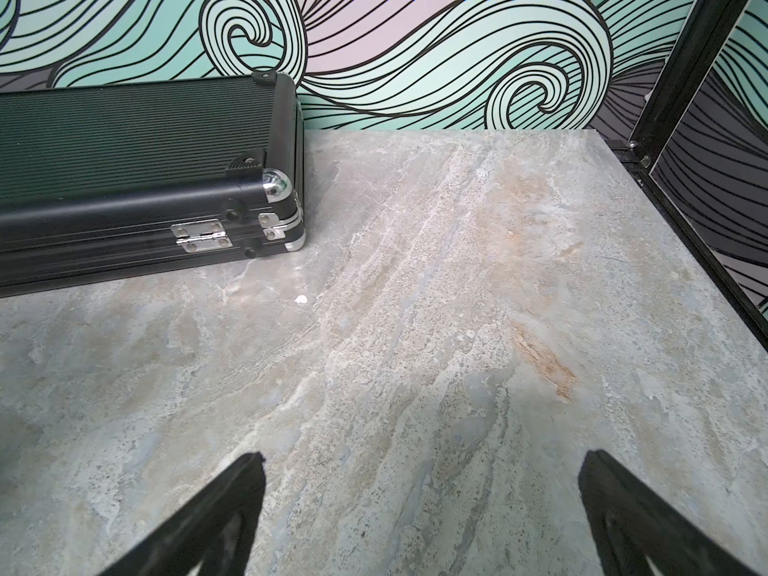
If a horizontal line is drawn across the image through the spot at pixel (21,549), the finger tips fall above it.
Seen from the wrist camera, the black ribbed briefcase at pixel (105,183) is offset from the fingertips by 0.208 m to the left.
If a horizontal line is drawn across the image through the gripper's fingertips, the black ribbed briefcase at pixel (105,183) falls above it.
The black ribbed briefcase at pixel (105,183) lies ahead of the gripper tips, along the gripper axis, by 0.155 m.
